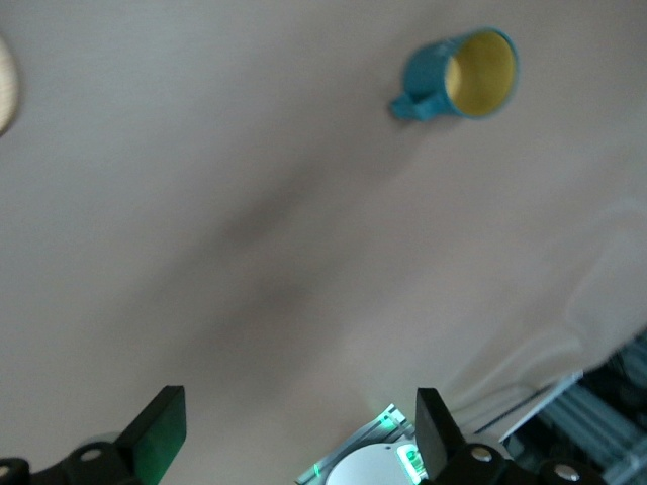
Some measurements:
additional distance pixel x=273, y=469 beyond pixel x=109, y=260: 169 mm
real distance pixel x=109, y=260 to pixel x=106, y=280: 24 mm
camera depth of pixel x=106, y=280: 421 mm
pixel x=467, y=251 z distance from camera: 554 mm
